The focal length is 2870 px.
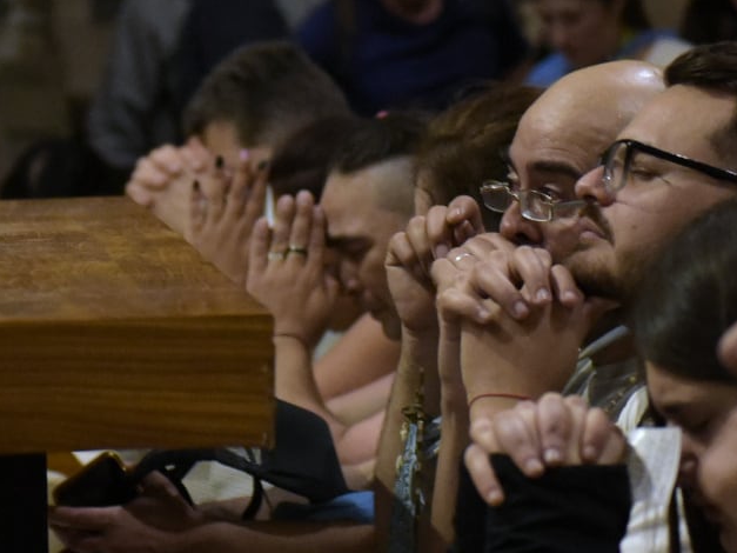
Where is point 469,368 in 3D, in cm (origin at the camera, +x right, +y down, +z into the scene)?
(8, 7, 227)

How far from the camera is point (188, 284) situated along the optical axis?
1.84 m

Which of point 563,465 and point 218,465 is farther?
point 218,465

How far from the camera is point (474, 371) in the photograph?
2261 millimetres

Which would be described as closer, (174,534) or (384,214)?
(174,534)

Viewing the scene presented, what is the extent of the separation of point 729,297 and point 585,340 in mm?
730

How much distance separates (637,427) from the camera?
2.39m

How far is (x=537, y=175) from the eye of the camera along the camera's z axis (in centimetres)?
267

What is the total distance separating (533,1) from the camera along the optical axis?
616 centimetres

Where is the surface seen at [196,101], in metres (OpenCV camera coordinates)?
(-0.28, -0.29, 4.75)

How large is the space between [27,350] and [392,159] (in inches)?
79.8

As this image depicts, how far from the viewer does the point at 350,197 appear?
365 cm

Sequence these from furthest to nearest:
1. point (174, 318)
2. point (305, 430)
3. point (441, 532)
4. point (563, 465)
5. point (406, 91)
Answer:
point (406, 91)
point (305, 430)
point (441, 532)
point (563, 465)
point (174, 318)

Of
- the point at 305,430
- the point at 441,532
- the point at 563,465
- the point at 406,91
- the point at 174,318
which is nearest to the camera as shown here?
the point at 174,318

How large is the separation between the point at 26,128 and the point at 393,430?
11011 millimetres

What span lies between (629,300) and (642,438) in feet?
0.42

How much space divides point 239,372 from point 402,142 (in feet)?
6.67

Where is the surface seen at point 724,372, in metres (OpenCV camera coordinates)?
(0.23, 0.06, 1.84)

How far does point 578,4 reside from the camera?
6013 millimetres

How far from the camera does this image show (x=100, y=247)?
2.11 metres

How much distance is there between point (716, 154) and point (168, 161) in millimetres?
1926

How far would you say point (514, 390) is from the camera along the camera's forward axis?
2248 mm

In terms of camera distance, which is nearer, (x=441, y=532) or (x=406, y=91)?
(x=441, y=532)
